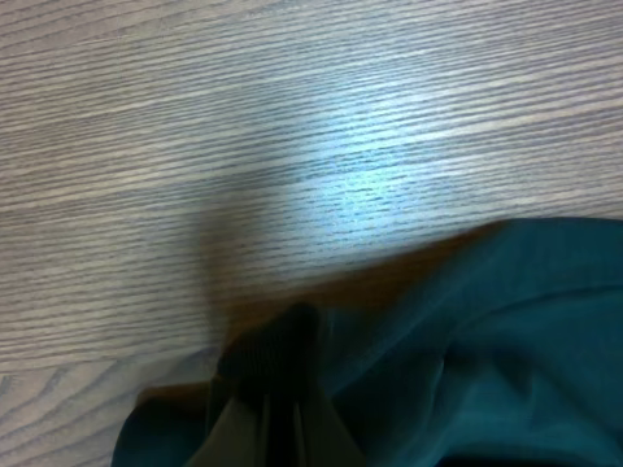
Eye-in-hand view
what is distance of the spot at column 615, row 126 to the camera
In millimeters, please. Roughly is fine. Answer: 233 mm.
How far into the scene is the spot at column 153, row 78, counting from the camera? In millimeters, please. Roughly is fine. Answer: 218 mm.
The spot at column 367, row 116 is how far from the camera? In millimeters, please. Roughly is fine. Answer: 225 mm.
For this image, determine the depth of the spot at column 105, row 125. In millimeters, please. Roughly is fine. Answer: 218 mm.
Depth to the spot at column 318, row 193, please. In millimeters, please. Roughly is fine. Answer: 227 mm.
depth of the spot at column 452, row 135
In millimeters, please. Roughly is fine. Answer: 229 mm.
